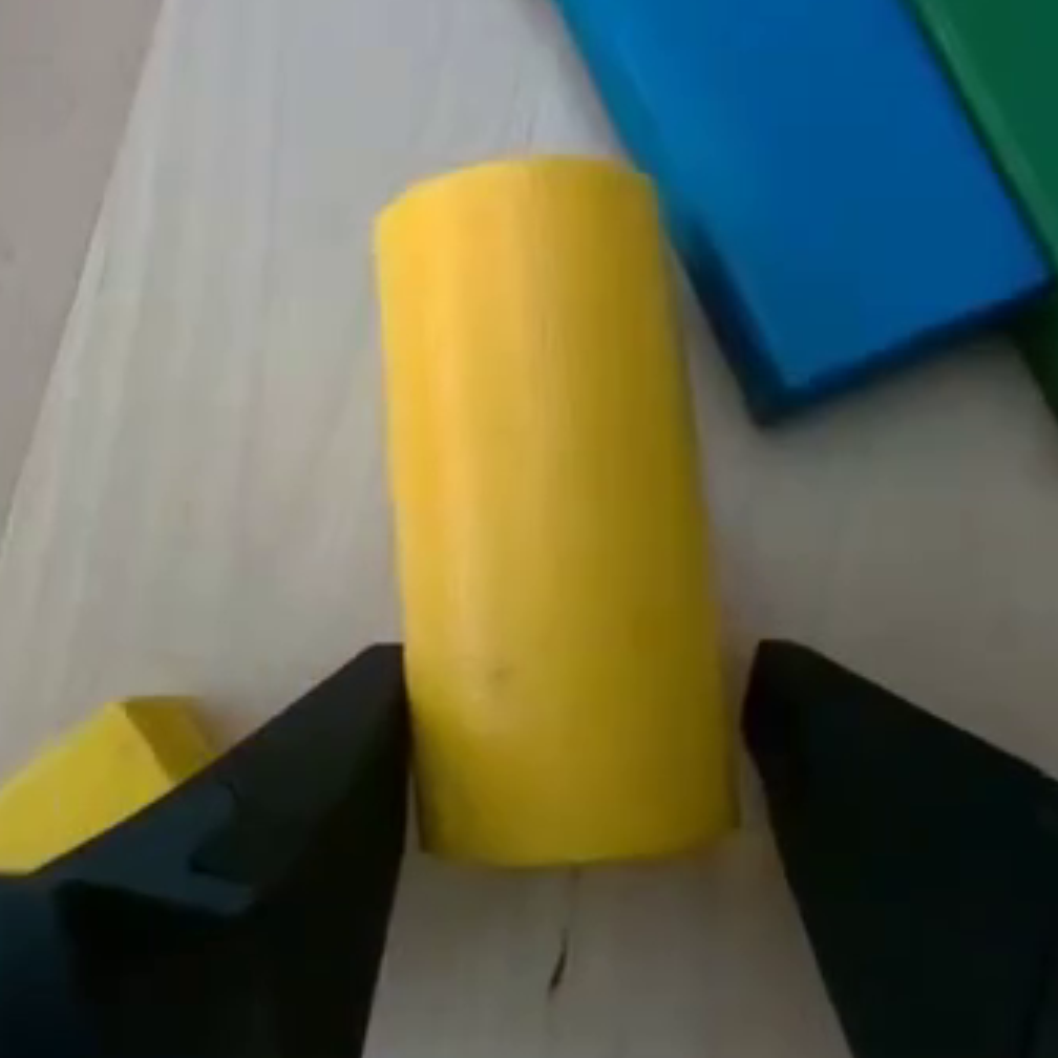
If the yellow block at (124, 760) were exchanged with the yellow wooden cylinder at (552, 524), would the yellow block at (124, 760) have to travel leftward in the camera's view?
no
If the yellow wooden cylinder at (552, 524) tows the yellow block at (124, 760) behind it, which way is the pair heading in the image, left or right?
right
